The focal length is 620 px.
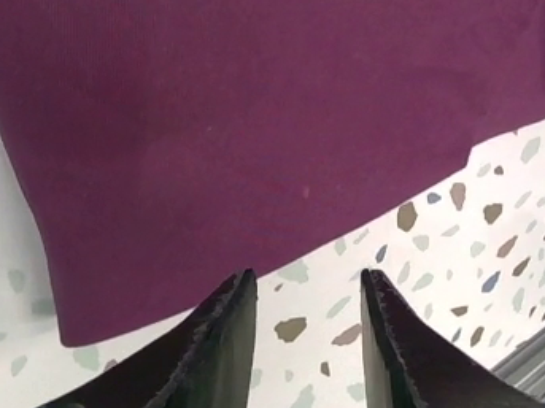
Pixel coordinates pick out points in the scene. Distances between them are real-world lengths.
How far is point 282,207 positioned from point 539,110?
0.18 m

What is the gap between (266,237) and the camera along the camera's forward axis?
234 mm

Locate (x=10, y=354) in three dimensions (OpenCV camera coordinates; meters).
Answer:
(-0.096, 0.056, 0.244)

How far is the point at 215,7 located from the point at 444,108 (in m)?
0.12

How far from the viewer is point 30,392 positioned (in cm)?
25.5

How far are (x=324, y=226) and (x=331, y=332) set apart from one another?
4.36 inches

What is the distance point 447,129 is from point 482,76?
0.03 metres

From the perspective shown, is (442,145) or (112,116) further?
(442,145)

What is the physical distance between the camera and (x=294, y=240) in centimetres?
24.2

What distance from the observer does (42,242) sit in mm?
232

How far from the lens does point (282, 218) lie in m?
0.23

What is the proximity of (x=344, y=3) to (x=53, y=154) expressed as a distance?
10.9 cm

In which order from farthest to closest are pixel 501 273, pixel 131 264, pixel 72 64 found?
pixel 501 273
pixel 131 264
pixel 72 64

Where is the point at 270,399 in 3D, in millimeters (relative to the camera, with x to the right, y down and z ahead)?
(0, 102, 332)

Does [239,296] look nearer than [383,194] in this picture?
Yes

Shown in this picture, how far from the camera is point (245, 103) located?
0.675 feet

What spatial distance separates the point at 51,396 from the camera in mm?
260

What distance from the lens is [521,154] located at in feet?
1.22

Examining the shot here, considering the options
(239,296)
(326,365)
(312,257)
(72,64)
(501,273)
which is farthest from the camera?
(501,273)

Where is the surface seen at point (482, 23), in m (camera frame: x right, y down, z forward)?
(0.091, -0.079, 0.257)

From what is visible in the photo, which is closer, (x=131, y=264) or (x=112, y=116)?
(x=112, y=116)

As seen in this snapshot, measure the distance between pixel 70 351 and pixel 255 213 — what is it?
9.6cm

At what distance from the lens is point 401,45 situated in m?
0.24
